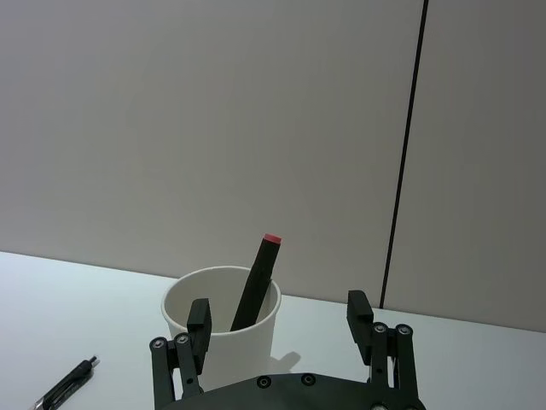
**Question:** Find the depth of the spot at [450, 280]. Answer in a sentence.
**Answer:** I'd estimate 15.7 in.

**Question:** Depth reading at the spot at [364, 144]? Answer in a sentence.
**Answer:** Its depth is about 14.5 in.

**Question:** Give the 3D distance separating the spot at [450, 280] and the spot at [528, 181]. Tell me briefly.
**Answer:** 5.4 in or so.

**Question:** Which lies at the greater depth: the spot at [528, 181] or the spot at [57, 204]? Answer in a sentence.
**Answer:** The spot at [57, 204] is farther.

